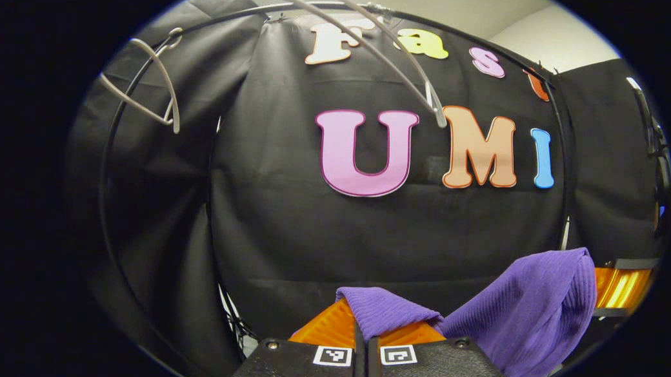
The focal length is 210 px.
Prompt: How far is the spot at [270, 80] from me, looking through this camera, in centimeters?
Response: I'd say 61.0 centimeters.

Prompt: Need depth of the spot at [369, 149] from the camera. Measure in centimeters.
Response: Close to 57.6 centimeters.

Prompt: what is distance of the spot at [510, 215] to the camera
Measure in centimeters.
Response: Close to 50.2 centimeters.

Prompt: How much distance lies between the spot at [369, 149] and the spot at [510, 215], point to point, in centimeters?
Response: Roughly 53.8 centimeters in a straight line.

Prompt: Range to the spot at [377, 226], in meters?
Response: Somewhere near 0.547 meters.

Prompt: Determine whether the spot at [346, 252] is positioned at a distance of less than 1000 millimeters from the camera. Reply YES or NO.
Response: YES

